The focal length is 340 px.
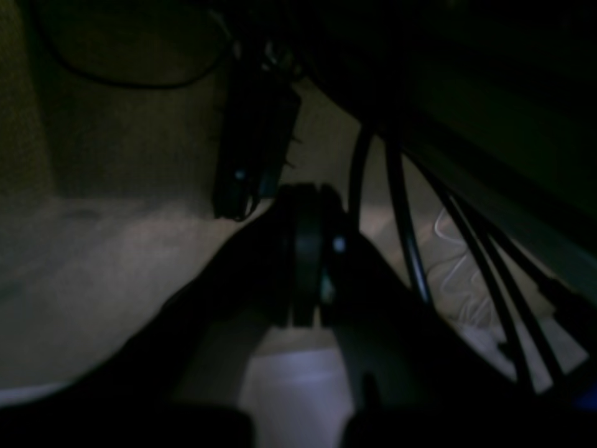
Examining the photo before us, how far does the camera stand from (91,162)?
1.787 feet

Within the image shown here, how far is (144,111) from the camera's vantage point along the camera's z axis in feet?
1.699

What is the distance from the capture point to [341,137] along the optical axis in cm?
67.0

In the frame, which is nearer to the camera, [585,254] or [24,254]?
[585,254]

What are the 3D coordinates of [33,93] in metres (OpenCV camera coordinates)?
(-0.371, -0.183, 0.472)

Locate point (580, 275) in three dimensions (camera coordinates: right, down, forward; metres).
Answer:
(0.088, 0.016, 0.104)

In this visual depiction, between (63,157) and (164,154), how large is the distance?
0.151 m

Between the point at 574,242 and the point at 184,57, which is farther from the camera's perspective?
the point at 184,57

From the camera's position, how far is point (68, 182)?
55.5cm

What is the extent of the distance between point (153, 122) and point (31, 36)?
17.5cm

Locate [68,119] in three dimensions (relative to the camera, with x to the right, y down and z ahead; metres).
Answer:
(-0.342, -0.156, 0.502)

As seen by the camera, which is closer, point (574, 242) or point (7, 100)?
point (574, 242)

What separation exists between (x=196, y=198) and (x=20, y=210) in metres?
0.287

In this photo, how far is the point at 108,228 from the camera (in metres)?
0.621

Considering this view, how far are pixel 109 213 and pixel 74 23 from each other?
0.975 ft

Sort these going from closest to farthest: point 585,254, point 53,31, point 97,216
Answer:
point 585,254, point 53,31, point 97,216

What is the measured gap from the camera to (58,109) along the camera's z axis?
491 millimetres

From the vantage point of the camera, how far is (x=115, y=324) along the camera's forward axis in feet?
2.533

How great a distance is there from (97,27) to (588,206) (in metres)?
0.558

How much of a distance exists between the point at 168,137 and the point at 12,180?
0.834 feet

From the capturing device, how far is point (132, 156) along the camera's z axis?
21.83 inches

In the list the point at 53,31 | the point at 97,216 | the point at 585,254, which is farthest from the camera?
the point at 97,216

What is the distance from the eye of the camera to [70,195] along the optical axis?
0.568 metres
